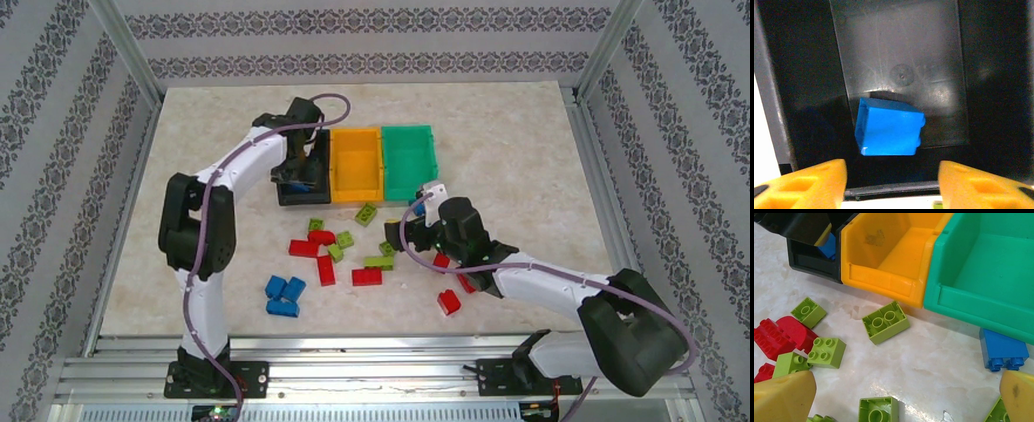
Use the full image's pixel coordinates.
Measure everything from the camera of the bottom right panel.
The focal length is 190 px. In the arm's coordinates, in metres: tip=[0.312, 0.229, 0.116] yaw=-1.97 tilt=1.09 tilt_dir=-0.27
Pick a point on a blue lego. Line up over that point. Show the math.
Blue lego: pixel (1003, 349)
Going straight down, the gripper lands at: (934, 409)
Offset right in the picture ≈ 0.067 m
Offset up in the picture ≈ 0.039 m
Picture right, in the arm's axes = (cos(yaw), sin(yaw)) = (cos(-1.97), sin(-1.97)) = (-0.389, -0.921)
Picture up, in the arm's axes = (-sin(yaw), cos(yaw)) = (0.921, -0.389)
Move = offset right × picture right + offset up × picture up = 0.067 × (-0.389, -0.921) + 0.039 × (0.921, -0.389) = (0.010, -0.077) m
Target = tip + move = (0.312, 0.229) + (0.010, -0.077) = (0.322, 0.152) m
Distance to move = √(0.010² + (-0.077)²) = 0.078 m
Already lined up (within 0.02 m)? 0.078 ≥ 0.02, so no
